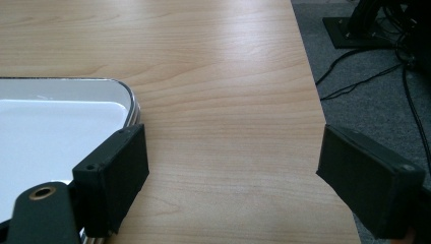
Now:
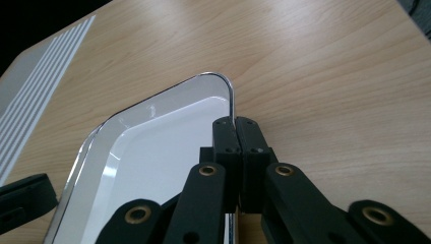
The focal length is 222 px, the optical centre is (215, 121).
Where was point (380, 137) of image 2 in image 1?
[267, 164]
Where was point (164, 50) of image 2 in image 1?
[99, 29]
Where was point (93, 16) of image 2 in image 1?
out of view
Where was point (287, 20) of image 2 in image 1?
[225, 43]
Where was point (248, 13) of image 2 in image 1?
[194, 24]
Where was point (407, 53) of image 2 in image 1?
[303, 101]
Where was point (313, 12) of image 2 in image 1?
[248, 44]
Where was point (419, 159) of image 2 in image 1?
[288, 187]
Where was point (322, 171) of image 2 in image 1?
[214, 185]
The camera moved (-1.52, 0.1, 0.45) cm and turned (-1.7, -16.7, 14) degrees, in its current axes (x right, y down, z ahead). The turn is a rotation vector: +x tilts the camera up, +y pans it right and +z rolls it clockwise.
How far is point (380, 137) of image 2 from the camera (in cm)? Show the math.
In image 1: (267, 164)
Lens distortion: small
Without the rotation = (267, 164) rotated by (1.7, 16.7, -14) degrees = (351, 138)
Parallax in x = 351 - 380 = -29 px
Pixels from centre = 351 - 215 = 136 px
Depth = (focal length * move right - pixels from centre * move ahead) / parallax = (222 * (-1.52) - 136 * 0.45) / (-29) = (-337.44 - 61.2) / (-29) = -398.64 / (-29) = 13.7 cm
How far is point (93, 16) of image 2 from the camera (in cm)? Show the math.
In image 1: out of view, so can't triangulate
Depth by eye: about 51.0 cm
